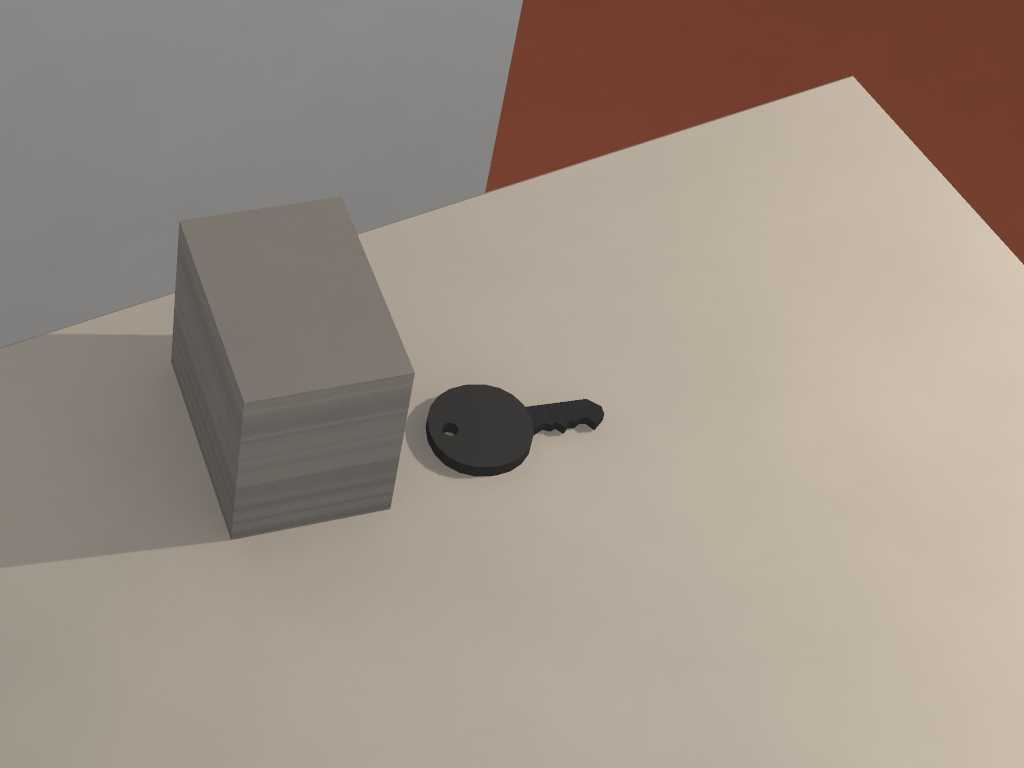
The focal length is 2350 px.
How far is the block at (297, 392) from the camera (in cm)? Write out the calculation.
Actual span ≈ 7.4 cm
Edges: (261, 208), (323, 521)
Span in pixels = √((323 - 261)² + (521 - 208)²) = 319 px
Distance from the camera = focal length · actual span / span in pixels = 2350 · 7.4 / 319 = 54.5 cm
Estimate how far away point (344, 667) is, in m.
0.52
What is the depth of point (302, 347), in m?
0.52
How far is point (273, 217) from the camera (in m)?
0.54
